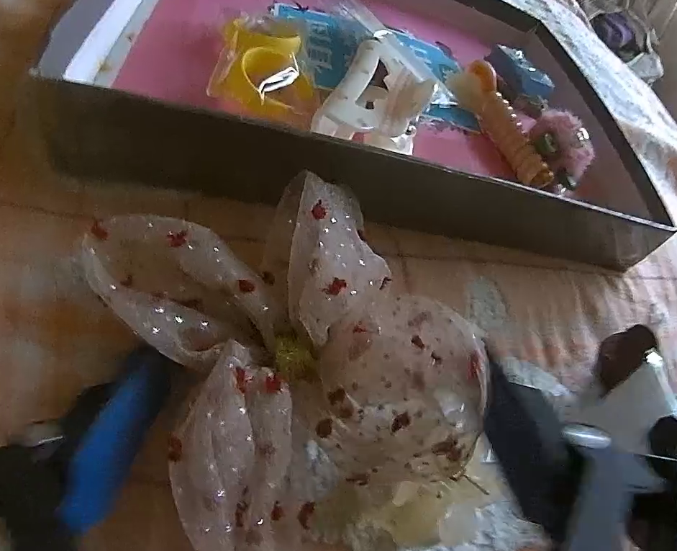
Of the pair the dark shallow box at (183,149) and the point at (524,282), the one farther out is the point at (524,282).
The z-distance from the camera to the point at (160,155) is 12 cm.
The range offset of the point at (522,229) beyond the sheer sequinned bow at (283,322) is 6 cm.
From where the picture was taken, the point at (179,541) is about 10 cm away.
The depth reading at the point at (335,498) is 12 cm.
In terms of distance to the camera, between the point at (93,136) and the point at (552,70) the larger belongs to the point at (552,70).
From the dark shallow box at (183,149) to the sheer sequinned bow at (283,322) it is 6 cm.
